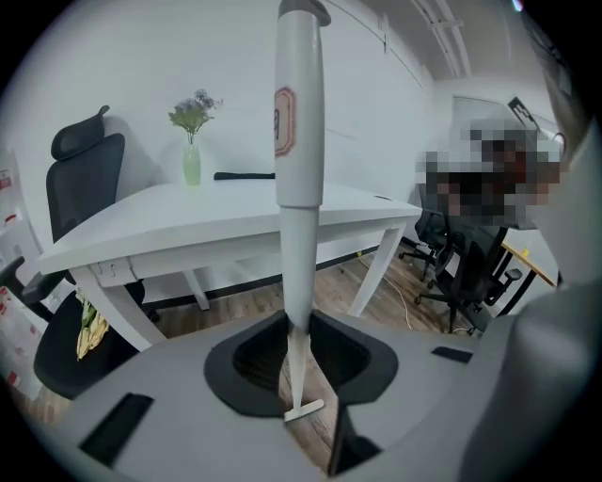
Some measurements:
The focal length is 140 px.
Could you work out the distance between the surface at 236,116 and the broom handle at 298,142, in meters?
0.725
Could you work out the distance between the surface at 198,302 and the surface at 285,176, in meters?
1.000
Could you work out the distance between the surface at 368,208 and the surface at 377,123, in meters?
1.150
Could you work out the distance between the surface at 366,264 and the surface at 404,279, in meters?
0.440
Depth estimate for the surface at 236,116, please. I need it in meters.
0.483
what depth is the broom handle at 298,142 at
I need it in meters.
0.058
Identify the one closer to the camera: the surface at 198,302 or the surface at 404,279.
surface at 198,302
